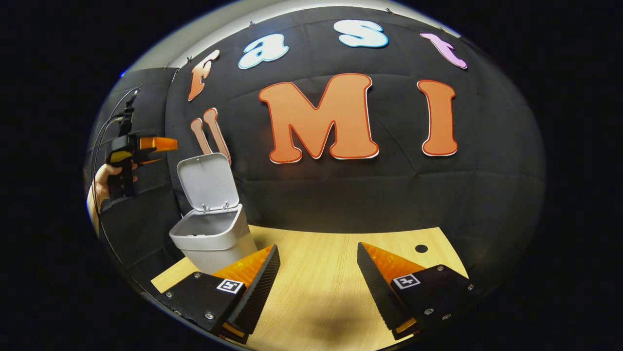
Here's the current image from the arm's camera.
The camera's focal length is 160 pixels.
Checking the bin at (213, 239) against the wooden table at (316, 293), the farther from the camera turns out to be the wooden table.
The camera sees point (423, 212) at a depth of 53 centimeters.
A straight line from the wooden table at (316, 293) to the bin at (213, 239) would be 38 centimeters long.
